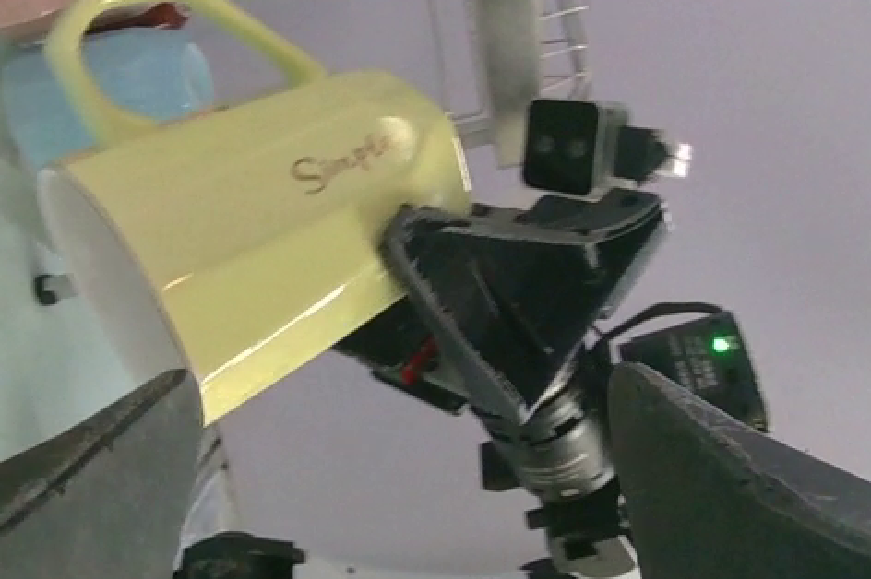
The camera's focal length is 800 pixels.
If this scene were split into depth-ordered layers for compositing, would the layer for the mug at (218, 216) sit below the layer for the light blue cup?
no
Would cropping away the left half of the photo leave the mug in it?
no
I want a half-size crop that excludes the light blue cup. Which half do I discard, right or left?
left
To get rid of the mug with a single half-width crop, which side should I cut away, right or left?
left
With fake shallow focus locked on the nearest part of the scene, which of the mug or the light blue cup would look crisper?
the mug
